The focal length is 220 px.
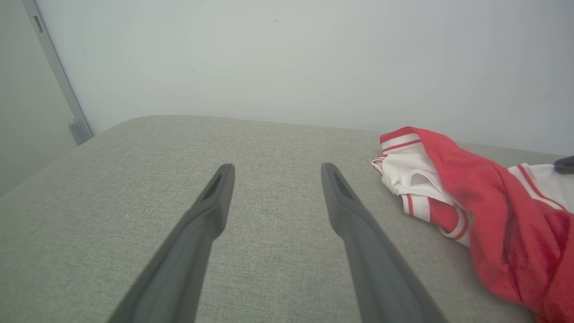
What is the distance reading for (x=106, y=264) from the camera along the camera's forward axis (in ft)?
0.571

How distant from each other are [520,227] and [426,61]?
1.409 ft

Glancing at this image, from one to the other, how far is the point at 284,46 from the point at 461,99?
429mm

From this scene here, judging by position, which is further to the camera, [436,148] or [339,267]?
[436,148]

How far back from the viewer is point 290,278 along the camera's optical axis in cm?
17.0

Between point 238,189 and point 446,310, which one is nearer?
point 446,310

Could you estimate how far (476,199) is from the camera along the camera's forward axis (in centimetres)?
17.9

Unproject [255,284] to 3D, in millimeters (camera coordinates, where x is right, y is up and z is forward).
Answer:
(-22, -99, 165)

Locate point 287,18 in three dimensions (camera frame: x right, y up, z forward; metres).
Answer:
(0.007, 0.288, 0.458)

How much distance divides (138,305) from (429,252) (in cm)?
22.0

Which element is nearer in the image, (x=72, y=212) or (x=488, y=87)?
(x=72, y=212)

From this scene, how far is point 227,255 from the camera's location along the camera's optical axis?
0.183 metres

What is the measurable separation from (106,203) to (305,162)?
0.755ft

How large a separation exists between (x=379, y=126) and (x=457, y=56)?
21.6cm

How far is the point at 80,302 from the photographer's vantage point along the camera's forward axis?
5.94 inches

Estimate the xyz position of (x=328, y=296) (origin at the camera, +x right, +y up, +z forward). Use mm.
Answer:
(33, -105, 160)

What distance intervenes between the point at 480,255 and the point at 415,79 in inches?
17.13

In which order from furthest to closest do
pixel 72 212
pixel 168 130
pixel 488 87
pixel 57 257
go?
1. pixel 488 87
2. pixel 168 130
3. pixel 72 212
4. pixel 57 257

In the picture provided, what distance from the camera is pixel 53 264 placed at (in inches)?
6.77

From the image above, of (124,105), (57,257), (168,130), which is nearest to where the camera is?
(57,257)

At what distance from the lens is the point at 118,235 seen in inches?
7.69

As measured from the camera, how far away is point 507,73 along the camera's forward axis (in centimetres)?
45.4

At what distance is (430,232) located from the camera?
206 mm
